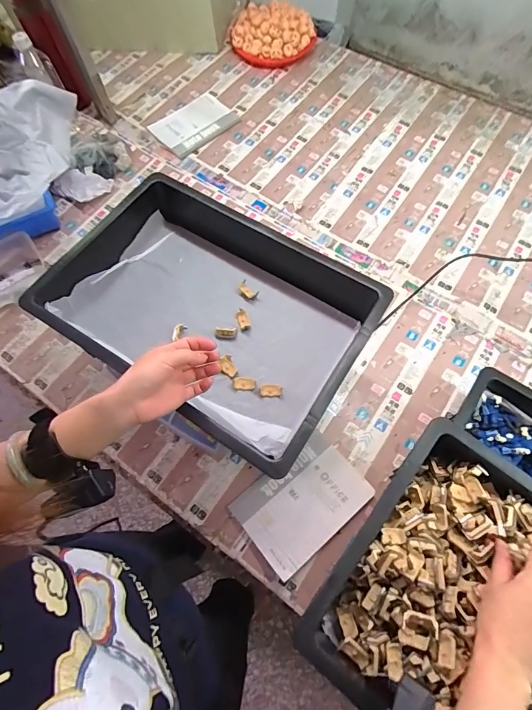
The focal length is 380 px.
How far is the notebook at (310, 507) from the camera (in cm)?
60.9
